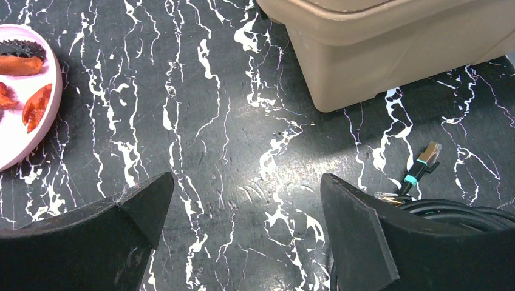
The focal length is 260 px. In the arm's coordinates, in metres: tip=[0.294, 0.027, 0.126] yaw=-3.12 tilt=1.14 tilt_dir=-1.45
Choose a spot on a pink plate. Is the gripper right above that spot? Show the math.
Pink plate: at (18, 142)
Spot straight below the gripper: (272, 194)
Offset right in the picture: about -0.309 m
Offset up in the picture: about 0.069 m
Picture right, in the arm's axes = (cos(yaw), sin(yaw)) = (cos(-3.12), sin(-3.12)) = (-1.000, -0.022)
Picture up, in the arm's axes = (-sin(yaw), cos(yaw)) = (0.022, -1.000)
Move = offset right * picture right + offset up * picture up = -0.309 * (-1.000, -0.022) + 0.069 * (0.022, -1.000) = (0.311, -0.062) m
New position = tip + move = (0.294, 0.027) + (0.311, -0.062) = (0.605, -0.035) m
Length of the move = sqrt(0.311^2 + (-0.062)^2) = 0.317 m
Lined up (within 0.02 m)? 0.317 >= 0.02, so no
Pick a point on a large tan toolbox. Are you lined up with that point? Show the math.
Large tan toolbox: at (372, 45)
Spot straight below the gripper: (272, 194)
Offset right in the picture: about 0.077 m
Offset up in the picture: about 0.076 m
Picture right, in the arm's axes = (cos(yaw), sin(yaw)) = (cos(-3.12), sin(-3.12)) = (-1.000, -0.022)
Picture up, in the arm's axes = (-sin(yaw), cos(yaw)) = (0.022, -1.000)
Move = offset right * picture right + offset up * picture up = 0.077 * (-1.000, -0.022) + 0.076 * (0.022, -1.000) = (-0.075, -0.078) m
New position = tip + move = (0.294, 0.027) + (-0.075, -0.078) = (0.219, -0.051) m
Length of the move = sqrt((-0.075)^2 + (-0.078)^2) = 0.108 m
Lined up (within 0.02 m)? 0.108 >= 0.02, so no
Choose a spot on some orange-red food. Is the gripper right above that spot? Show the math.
Orange-red food: at (34, 108)
Spot straight below the gripper: (272, 194)
Offset right in the picture: about -0.278 m
Offset up in the picture: about 0.104 m
Picture right, in the arm's axes = (cos(yaw), sin(yaw)) = (cos(-3.12), sin(-3.12)) = (-1.000, -0.022)
Picture up, in the arm's axes = (-sin(yaw), cos(yaw)) = (0.022, -1.000)
Move = offset right * picture right + offset up * picture up = -0.278 * (-1.000, -0.022) + 0.104 * (0.022, -1.000) = (0.280, -0.098) m
New position = tip + move = (0.294, 0.027) + (0.280, -0.098) = (0.574, -0.071) m
Length of the move = sqrt(0.280^2 + (-0.098)^2) = 0.297 m
Lined up (within 0.02 m)? 0.297 >= 0.02, so no
